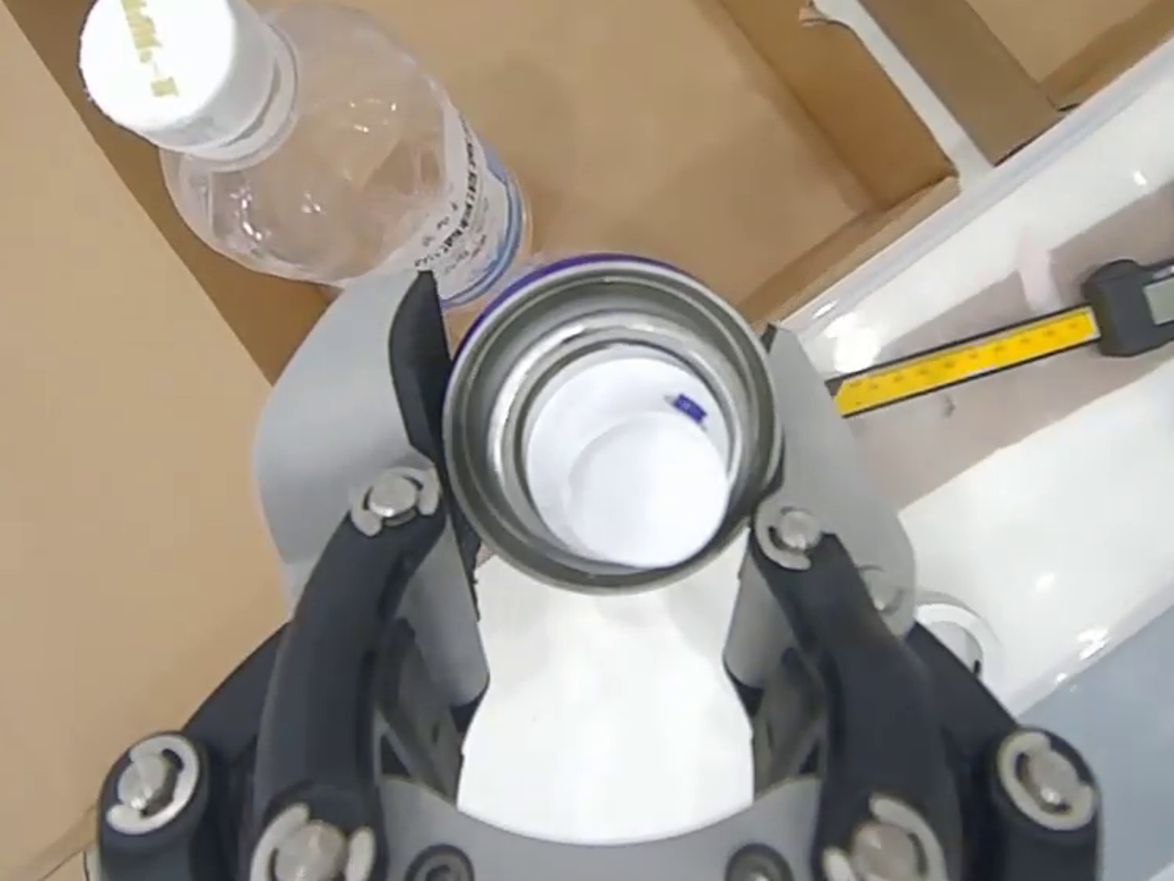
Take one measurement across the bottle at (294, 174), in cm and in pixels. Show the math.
Real span ≈ 6.4 cm
Opposite edges: (269, 271), (339, 6)
Span in the image = sqrt((339 - 269)^2 + (271 - 6)^2) = 274 px
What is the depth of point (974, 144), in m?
0.294
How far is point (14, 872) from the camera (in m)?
0.304
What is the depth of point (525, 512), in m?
0.102
